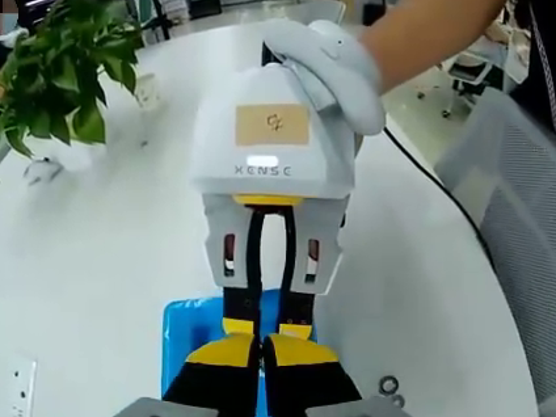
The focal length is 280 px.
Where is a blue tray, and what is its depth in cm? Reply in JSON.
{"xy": [192, 320], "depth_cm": 23.7}
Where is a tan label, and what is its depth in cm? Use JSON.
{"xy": [268, 123], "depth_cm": 9.2}
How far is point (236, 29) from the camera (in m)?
1.202
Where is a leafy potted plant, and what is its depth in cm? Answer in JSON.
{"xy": [51, 100], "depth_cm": 32.8}
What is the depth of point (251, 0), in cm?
446.7
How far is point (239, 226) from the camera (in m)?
0.163
